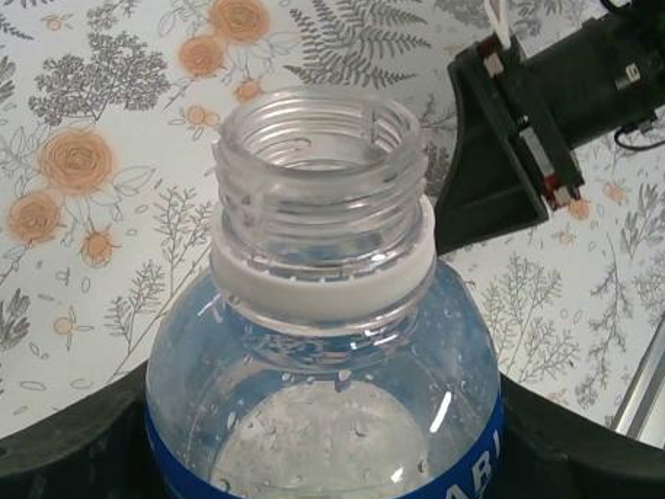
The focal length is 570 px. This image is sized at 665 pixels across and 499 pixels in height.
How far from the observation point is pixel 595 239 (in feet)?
1.396

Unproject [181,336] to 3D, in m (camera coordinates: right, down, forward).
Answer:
(-0.029, 0.017, 0.108)

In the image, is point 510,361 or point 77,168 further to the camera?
point 510,361

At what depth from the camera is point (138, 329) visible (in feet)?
1.050

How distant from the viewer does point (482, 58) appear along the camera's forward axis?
296 mm

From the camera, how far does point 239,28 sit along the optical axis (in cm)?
38.9

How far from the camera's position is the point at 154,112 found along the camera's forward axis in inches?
14.06

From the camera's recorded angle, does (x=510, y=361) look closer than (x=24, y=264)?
No

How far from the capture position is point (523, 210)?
0.327m

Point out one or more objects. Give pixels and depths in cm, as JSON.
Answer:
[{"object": "blue-labelled bottle", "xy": [323, 408], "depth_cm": 9.4}]

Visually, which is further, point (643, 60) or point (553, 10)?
point (553, 10)

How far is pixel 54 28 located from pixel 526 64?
28.0 cm

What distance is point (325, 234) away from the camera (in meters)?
0.087

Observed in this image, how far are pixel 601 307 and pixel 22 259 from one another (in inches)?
15.04

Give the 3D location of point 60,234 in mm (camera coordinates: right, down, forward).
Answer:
(-156, -8, 322)

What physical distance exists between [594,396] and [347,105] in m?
0.360

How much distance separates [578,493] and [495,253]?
1.106 feet

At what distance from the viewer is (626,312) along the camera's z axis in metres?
0.416
